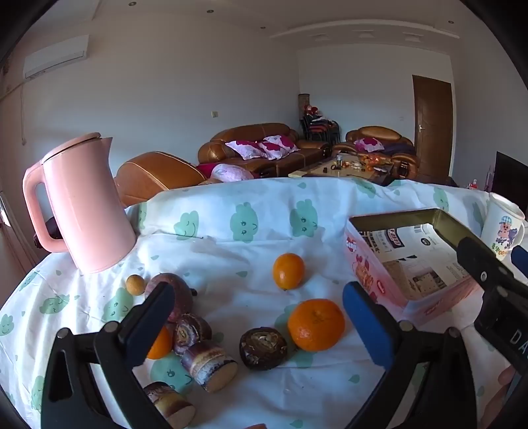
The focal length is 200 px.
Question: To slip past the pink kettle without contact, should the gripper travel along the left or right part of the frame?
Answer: right

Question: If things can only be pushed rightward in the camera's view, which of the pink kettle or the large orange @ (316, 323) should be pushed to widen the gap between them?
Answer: the large orange

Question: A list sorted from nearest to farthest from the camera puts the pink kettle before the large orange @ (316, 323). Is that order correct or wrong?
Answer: wrong

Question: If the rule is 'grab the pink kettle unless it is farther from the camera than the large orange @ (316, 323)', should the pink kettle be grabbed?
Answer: no

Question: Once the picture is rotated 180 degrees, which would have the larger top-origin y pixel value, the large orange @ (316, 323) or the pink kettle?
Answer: the pink kettle

